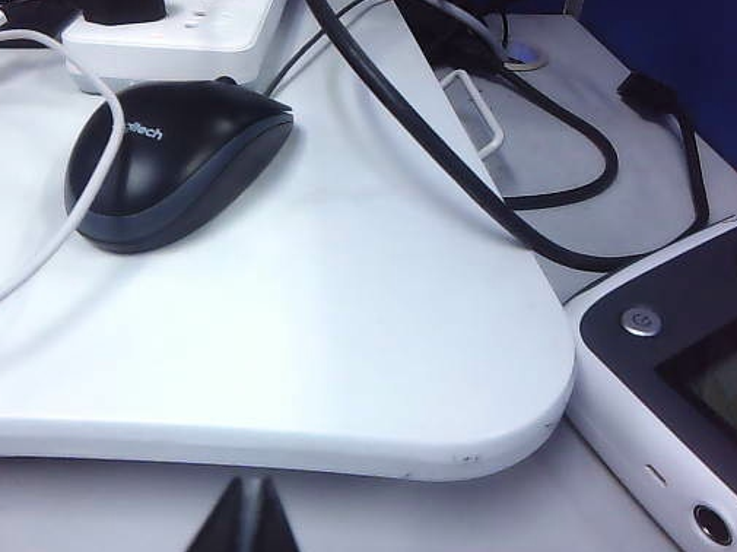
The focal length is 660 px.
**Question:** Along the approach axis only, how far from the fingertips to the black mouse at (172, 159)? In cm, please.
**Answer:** 15.1cm more.

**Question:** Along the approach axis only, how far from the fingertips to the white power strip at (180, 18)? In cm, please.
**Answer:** 28.3cm more.

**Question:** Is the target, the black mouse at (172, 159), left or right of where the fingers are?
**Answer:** Hmm, left.

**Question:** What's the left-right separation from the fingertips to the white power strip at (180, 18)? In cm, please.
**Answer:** About 6.5cm left.

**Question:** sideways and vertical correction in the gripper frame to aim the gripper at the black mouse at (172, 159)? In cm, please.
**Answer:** The gripper should go 4.4cm left and 2.1cm down.

